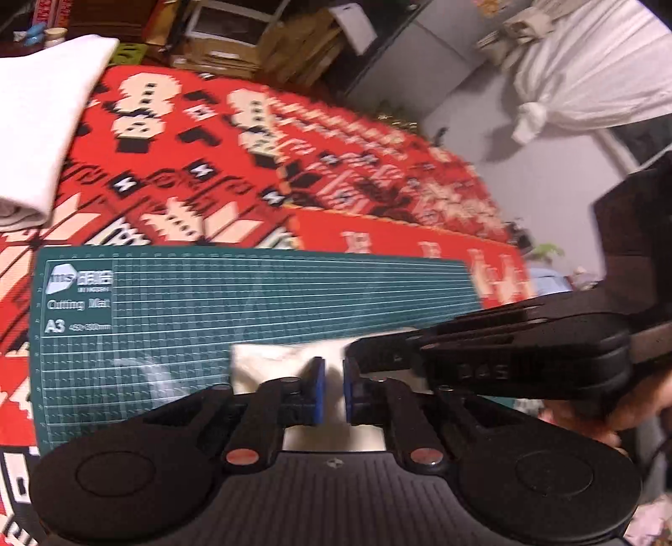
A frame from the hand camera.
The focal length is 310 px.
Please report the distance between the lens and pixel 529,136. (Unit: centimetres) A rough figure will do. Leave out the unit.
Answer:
109
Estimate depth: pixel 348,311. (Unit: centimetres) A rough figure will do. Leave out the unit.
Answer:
25
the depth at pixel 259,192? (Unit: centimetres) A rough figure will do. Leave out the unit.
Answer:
26
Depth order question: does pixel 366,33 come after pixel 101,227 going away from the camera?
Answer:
yes
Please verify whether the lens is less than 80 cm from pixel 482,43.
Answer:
no
